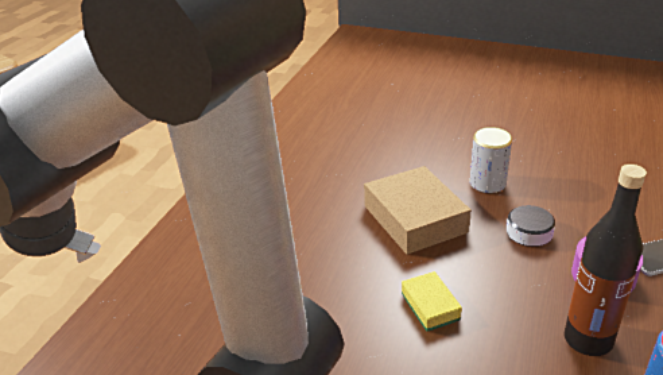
### distance from camera to point <473, 108>?
(A) 37.1 inches
(B) 61.7 inches
B

### Work out how far the sponge at <431, 301> is from the camera's viewpoint.
(A) 18.8 inches
(B) 81.9 inches
(C) 171.1 inches
(D) 39.2 inches
D

### Check whether point <280, 348> lies at a greater depth than the can at <530, 225>.
(A) No
(B) Yes
A

### What's the distance to the bottle at <607, 270> from the camera position?
(A) 19.9 inches
(B) 53.7 inches
(C) 12.1 inches
(D) 32.7 inches
D

### Determine whether point <453, 232> is located at a distance greater than 30 inches from the camera.
(A) No
(B) Yes
B

### How far away from the viewer does point <662, 261> sit?
(A) 42.1 inches
(B) 21.0 inches
(C) 10.4 inches
A

### For this image, determine the depth of point <479, 174>.
(A) 89.4 inches
(B) 49.5 inches
(C) 27.4 inches
(D) 15.2 inches
B

### Is point <441, 197> less than 90 inches from the camera?
(A) No
(B) Yes
B

